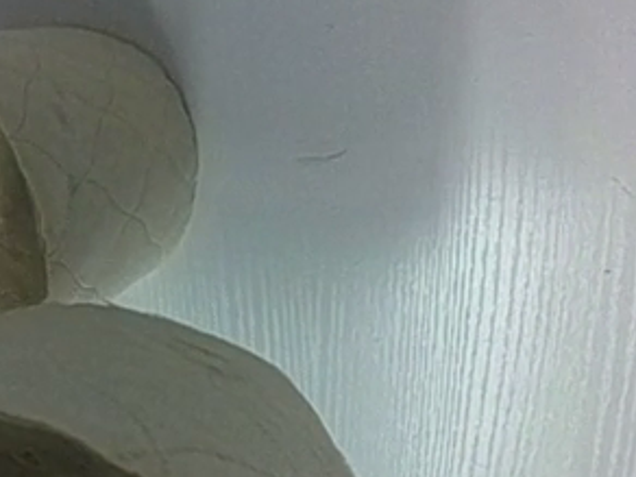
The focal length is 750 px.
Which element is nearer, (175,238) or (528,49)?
(528,49)

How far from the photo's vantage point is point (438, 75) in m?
0.254

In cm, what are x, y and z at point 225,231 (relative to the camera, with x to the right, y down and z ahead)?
(-3.6, -0.3, 28.9)

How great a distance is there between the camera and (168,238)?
0.278 metres

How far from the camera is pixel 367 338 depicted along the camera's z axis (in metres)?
0.287

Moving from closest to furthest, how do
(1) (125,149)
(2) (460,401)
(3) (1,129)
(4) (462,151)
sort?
(3) (1,129) → (1) (125,149) → (4) (462,151) → (2) (460,401)

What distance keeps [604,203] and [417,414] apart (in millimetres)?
110

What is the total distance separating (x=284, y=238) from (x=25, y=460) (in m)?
0.229

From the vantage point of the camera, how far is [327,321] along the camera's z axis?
290 millimetres

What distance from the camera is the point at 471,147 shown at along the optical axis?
0.258m

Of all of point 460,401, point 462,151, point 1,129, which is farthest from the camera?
point 460,401

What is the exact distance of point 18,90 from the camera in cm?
18.9

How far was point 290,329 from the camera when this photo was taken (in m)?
0.294

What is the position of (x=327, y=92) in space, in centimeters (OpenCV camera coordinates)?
(0.4, -5.2, 26.4)

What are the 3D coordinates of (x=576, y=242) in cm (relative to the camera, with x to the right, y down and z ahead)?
(9.2, 0.0, 25.8)

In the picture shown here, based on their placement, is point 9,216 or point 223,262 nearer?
point 9,216

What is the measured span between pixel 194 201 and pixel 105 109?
7.2 cm

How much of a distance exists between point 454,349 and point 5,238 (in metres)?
0.170

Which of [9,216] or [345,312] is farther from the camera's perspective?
[345,312]

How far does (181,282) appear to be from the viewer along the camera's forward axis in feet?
0.981

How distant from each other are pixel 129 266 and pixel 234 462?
18.0 centimetres

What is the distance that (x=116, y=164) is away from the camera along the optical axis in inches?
8.73

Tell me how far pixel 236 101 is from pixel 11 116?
0.105 meters
